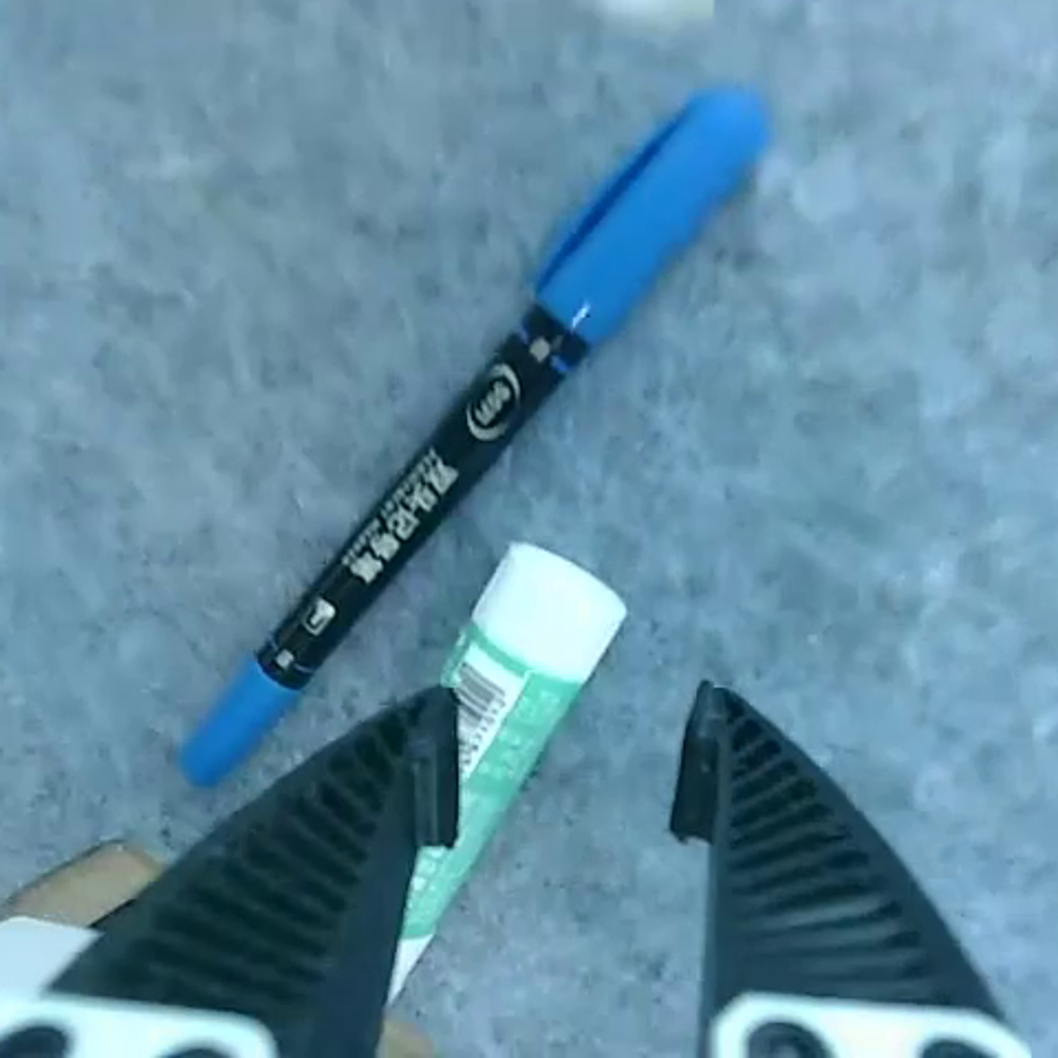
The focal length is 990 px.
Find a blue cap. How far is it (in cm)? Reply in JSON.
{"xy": [254, 699], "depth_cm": 17.0}
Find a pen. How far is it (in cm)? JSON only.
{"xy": [646, 210], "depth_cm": 14.8}
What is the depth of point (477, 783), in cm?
14.9
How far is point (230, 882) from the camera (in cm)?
9.3
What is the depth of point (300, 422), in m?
0.176
